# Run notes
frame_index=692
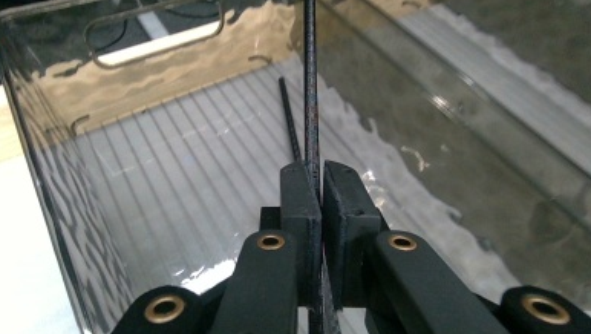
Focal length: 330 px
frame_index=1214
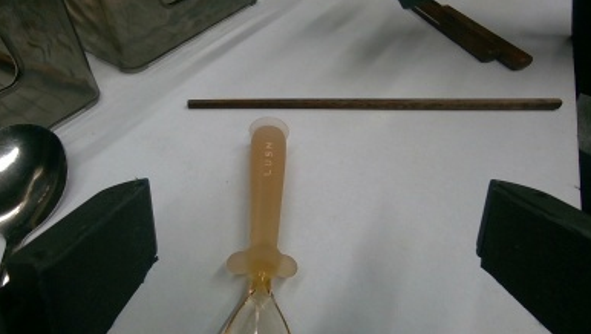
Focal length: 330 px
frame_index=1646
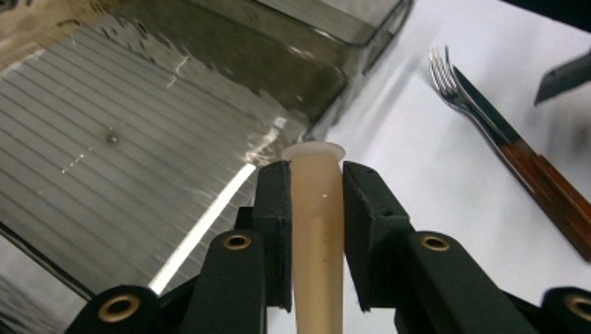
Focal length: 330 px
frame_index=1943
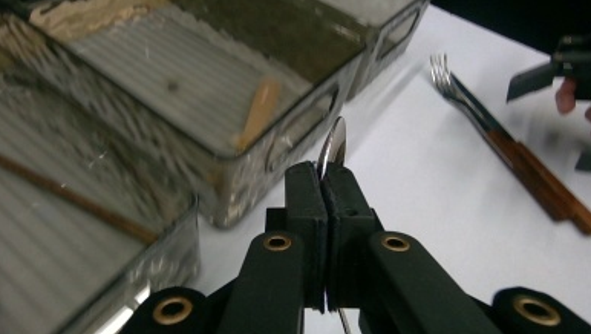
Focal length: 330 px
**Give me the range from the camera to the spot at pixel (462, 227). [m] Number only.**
0.25

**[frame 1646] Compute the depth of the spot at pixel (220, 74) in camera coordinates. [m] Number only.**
0.25

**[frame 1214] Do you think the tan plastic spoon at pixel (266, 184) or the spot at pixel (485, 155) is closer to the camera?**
tan plastic spoon at pixel (266, 184)

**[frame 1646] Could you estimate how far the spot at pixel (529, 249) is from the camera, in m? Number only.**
0.23

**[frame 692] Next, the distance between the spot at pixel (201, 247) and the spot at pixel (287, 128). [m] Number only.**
0.10

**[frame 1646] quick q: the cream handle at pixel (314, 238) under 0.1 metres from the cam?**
yes

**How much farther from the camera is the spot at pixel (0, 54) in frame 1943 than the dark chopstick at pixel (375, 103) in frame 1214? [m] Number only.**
0.04

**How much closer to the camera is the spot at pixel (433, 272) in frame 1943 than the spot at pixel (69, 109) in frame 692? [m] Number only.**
0.14

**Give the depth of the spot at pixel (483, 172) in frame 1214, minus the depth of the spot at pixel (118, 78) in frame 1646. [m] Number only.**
-0.07

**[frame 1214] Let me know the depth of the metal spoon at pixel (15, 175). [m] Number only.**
0.13

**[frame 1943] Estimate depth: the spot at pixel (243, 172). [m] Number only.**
0.17

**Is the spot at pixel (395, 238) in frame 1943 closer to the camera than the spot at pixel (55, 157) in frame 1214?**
yes

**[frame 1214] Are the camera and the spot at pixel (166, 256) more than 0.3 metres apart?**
no

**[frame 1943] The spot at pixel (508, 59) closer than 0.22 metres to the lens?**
no

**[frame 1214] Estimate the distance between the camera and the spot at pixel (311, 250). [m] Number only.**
0.14

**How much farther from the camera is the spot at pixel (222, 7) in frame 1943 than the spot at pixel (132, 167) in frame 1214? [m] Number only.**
0.14

